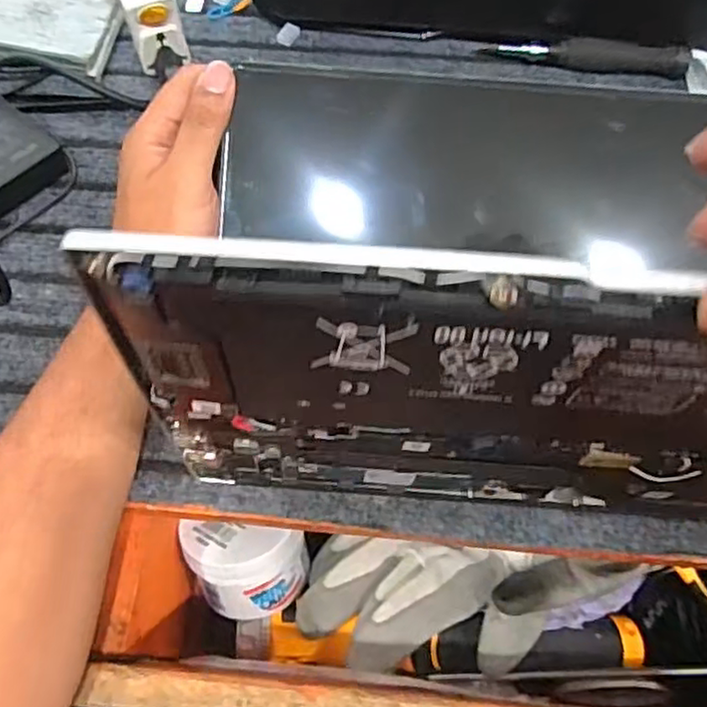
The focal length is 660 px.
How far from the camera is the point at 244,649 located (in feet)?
1.400

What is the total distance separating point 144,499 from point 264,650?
15.1cm

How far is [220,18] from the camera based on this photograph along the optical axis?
0.491 m

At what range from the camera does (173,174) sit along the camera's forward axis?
1.009ft

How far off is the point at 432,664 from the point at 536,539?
0.141 meters

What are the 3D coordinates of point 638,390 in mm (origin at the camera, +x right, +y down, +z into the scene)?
(80, 10, 194)

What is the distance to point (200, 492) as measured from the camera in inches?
13.40

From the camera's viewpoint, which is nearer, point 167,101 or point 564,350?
point 564,350

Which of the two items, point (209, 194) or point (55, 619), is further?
point (209, 194)

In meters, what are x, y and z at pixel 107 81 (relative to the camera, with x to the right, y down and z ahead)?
(-0.179, -0.198, 0.460)

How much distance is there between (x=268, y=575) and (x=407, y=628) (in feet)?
0.297

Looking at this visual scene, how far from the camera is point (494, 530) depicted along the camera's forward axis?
342mm

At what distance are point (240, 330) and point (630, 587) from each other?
385 millimetres

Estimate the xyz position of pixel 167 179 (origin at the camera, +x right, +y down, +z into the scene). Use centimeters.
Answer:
(-8.9, -8.4, 30.7)

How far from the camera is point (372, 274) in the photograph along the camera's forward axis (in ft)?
0.498

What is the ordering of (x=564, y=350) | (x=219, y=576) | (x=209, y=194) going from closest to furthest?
1. (x=564, y=350)
2. (x=209, y=194)
3. (x=219, y=576)

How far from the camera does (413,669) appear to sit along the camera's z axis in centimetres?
42.6

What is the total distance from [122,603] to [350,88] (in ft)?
1.211

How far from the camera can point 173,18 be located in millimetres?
431

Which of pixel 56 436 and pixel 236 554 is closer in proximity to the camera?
pixel 56 436

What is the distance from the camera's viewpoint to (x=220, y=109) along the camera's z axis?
31.8 cm

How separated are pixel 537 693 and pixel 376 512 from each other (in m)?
0.209

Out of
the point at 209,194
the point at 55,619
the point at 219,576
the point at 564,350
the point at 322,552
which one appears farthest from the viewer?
the point at 322,552
